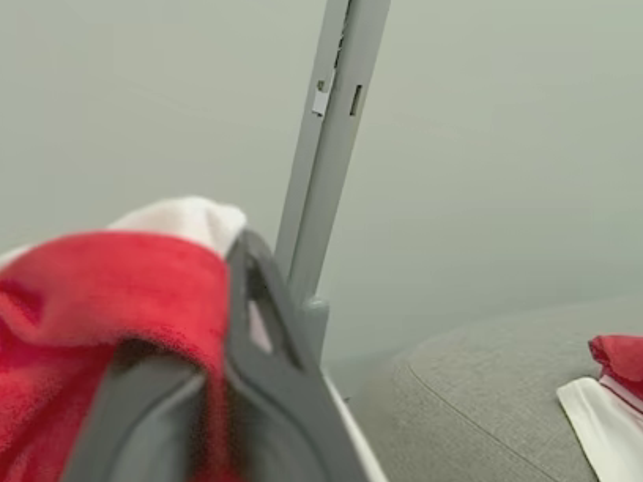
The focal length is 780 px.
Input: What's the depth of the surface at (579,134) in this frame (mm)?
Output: 1110
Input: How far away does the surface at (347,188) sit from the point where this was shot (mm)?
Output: 884
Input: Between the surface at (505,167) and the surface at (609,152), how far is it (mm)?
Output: 215
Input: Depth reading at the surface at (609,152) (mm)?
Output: 1169
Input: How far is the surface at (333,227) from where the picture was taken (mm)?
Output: 896
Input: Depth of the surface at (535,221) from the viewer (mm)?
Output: 1133
